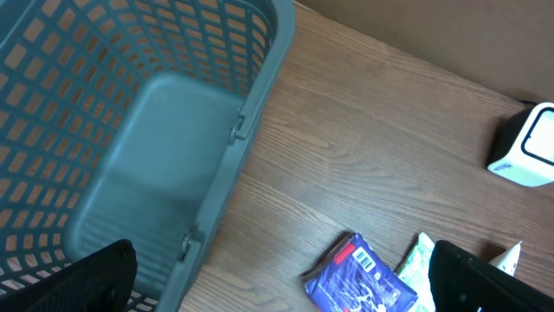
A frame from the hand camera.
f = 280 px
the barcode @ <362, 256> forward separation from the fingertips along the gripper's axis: 24.4 cm
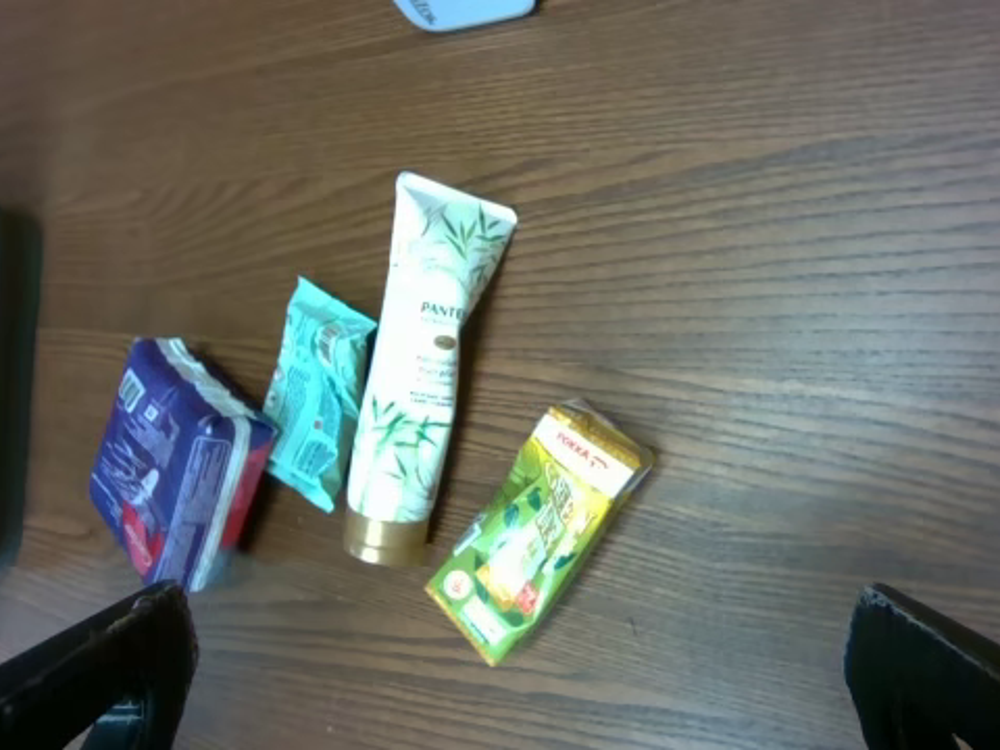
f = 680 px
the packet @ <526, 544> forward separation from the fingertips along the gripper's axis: 20.1 cm
